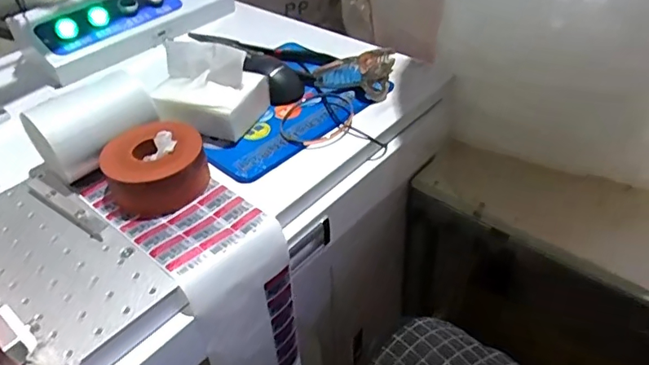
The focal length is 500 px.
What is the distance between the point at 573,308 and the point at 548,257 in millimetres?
92

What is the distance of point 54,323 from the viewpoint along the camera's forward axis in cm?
39.4

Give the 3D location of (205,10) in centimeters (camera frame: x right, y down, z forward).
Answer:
(-19.5, -28.0, 81.7)

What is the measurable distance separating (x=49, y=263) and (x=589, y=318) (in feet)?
2.000

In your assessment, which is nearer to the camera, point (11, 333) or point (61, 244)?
point (11, 333)

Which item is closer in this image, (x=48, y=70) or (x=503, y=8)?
(x=503, y=8)

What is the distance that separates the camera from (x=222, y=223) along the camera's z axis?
0.473 metres

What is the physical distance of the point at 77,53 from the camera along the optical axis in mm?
695

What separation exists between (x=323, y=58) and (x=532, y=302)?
436mm

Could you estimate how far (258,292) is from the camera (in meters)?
0.480

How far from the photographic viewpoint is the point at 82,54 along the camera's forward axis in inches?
27.53

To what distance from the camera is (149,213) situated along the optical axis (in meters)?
0.494

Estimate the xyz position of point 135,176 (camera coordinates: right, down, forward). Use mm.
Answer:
(-176, -6, 467)

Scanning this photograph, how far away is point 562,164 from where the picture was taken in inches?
24.71

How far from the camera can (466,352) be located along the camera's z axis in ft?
1.425

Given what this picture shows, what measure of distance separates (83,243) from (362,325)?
45.3cm

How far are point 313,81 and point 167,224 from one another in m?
0.270

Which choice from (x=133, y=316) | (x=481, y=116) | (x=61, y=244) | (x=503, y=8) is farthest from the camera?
(x=481, y=116)

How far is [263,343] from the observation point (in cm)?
51.9

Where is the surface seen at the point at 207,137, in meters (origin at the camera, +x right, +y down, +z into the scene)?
(-0.133, -0.051, 0.568)

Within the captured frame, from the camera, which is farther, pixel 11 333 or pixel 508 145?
pixel 508 145

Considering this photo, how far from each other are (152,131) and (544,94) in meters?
0.410

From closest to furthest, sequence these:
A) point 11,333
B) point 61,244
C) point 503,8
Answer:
point 11,333
point 61,244
point 503,8
